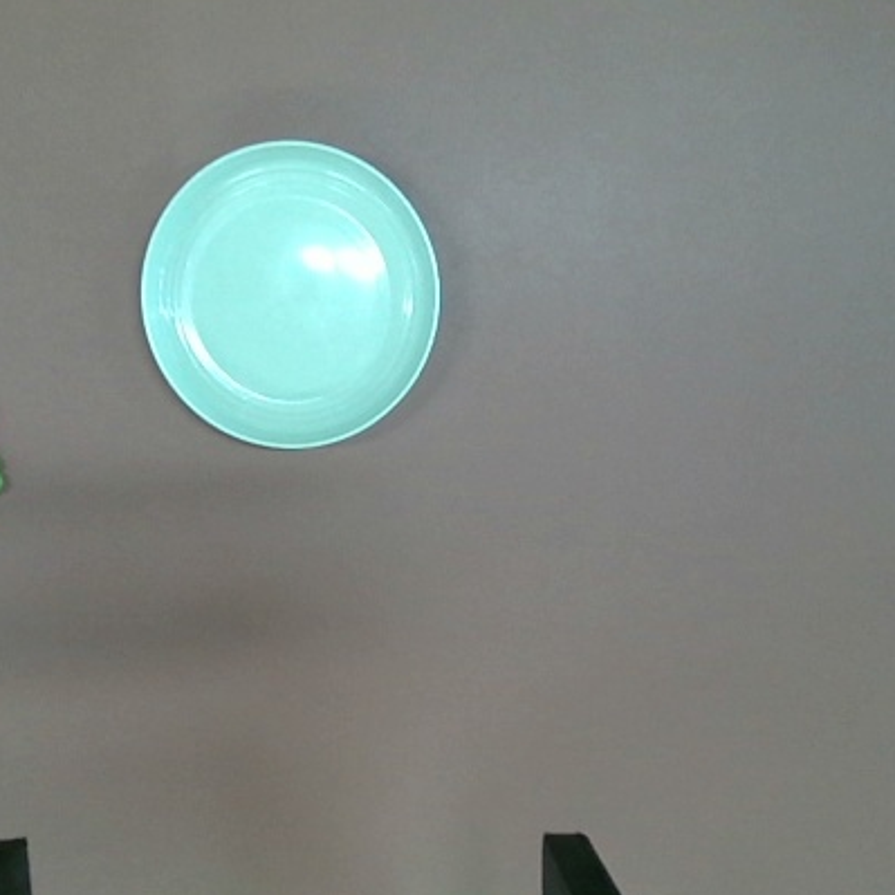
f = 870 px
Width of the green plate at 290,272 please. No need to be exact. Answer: 20 cm
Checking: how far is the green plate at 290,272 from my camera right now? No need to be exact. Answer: 59 cm
